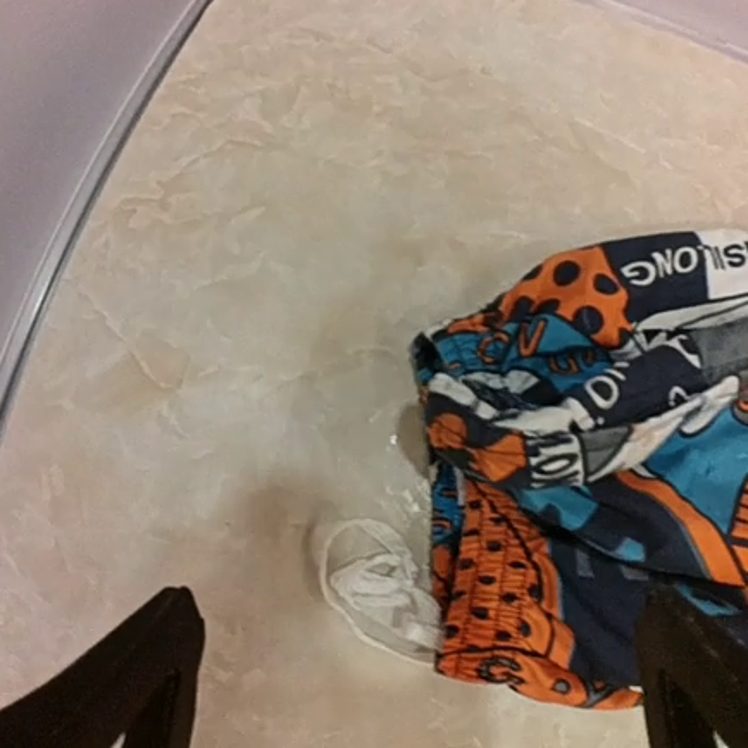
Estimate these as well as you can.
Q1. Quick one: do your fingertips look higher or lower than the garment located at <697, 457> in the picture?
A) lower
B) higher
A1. A) lower

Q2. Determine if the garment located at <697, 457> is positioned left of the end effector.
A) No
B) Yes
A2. A) No

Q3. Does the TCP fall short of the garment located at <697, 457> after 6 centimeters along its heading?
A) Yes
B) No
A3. A) Yes

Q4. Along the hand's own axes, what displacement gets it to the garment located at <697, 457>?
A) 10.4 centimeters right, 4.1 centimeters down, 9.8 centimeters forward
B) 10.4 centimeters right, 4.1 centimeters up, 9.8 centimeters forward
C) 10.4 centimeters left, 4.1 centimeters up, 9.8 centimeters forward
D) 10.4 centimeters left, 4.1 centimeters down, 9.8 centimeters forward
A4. A) 10.4 centimeters right, 4.1 centimeters down, 9.8 centimeters forward

